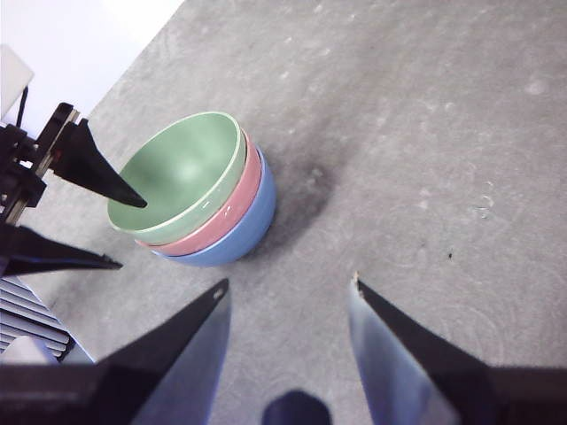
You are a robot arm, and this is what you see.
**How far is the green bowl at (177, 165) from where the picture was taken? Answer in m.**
Approximately 0.444 m

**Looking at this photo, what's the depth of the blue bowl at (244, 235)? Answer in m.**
Approximately 0.364 m

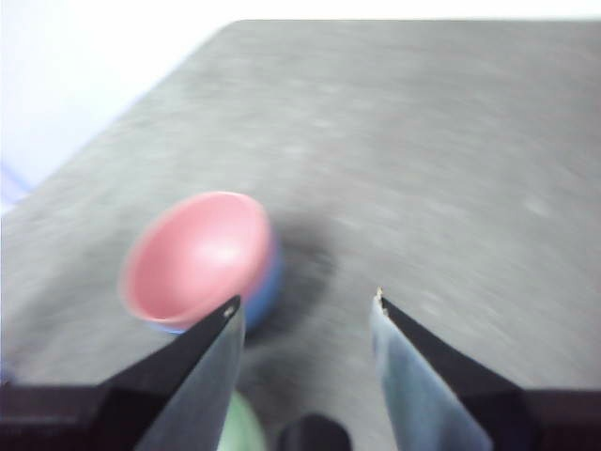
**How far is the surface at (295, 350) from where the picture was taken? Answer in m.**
Approximately 0.403 m

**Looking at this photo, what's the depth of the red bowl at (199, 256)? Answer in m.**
Approximately 0.467 m

